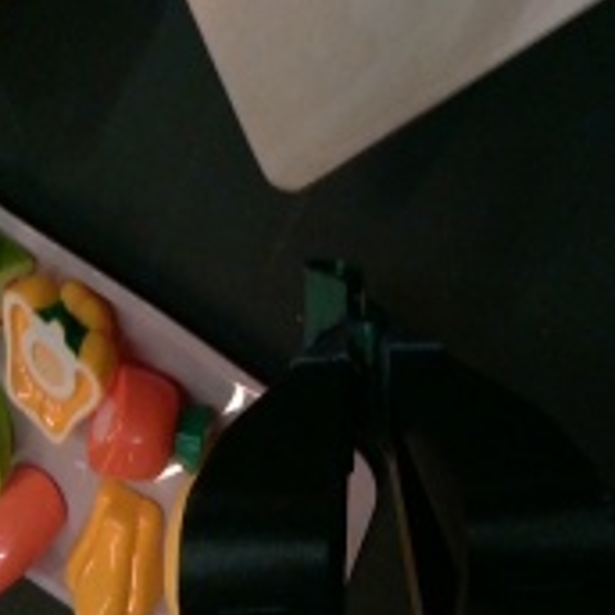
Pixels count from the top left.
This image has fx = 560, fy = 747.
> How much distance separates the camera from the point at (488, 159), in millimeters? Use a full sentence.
In this image, the depth of the point at (488, 159) is roughly 186mm.
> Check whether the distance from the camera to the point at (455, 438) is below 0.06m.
no
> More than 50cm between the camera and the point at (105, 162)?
no
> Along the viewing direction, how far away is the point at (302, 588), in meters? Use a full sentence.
In this image, the depth of the point at (302, 588) is roughly 0.072m.
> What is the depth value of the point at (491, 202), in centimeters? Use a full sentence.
From the lens, the point at (491, 202) is about 19.0cm away.
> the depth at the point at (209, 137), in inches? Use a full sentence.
Along the camera's viewing axis, the point at (209, 137) is 8.3in out.
